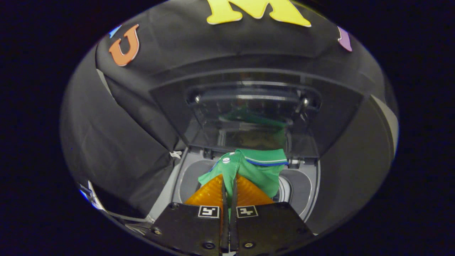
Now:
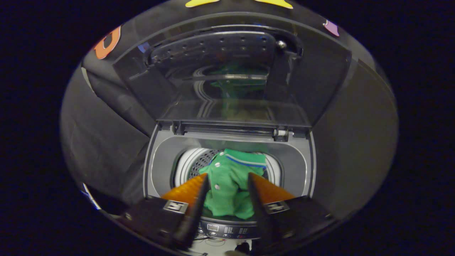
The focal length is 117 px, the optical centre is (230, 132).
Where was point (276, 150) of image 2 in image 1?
[288, 175]
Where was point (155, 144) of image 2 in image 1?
[185, 164]
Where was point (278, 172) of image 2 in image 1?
[288, 191]
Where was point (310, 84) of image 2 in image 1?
[320, 129]
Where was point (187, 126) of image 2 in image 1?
[215, 152]
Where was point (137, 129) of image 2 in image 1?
[156, 141]
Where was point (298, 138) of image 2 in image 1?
[308, 165]
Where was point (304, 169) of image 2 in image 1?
[309, 189]
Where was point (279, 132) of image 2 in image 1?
[293, 161]
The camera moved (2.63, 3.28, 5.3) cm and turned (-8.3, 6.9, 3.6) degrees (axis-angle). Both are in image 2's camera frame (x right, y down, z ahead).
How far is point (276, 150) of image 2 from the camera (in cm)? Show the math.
Same point in image 1: (288, 175)
Lens distortion: too large to triangulate
Estimated depth ~ 24.3 cm
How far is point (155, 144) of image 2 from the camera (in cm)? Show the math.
Same point in image 1: (185, 164)
Lens distortion: too large to triangulate
Estimated depth ~ 24.3 cm
